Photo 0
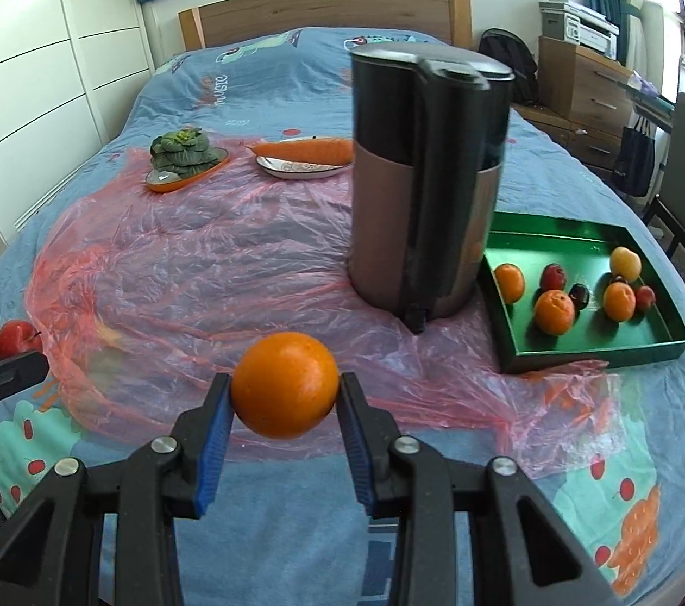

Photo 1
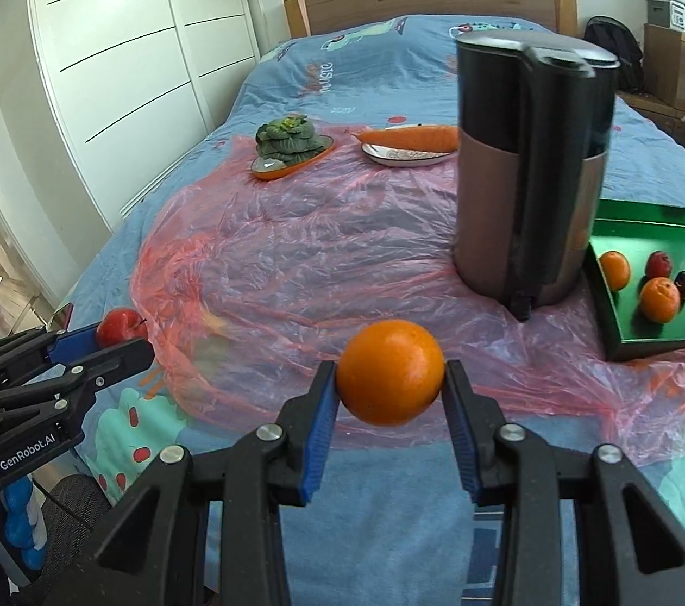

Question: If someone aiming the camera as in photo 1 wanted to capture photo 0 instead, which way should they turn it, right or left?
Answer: right

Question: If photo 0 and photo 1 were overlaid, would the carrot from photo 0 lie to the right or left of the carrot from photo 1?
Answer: left

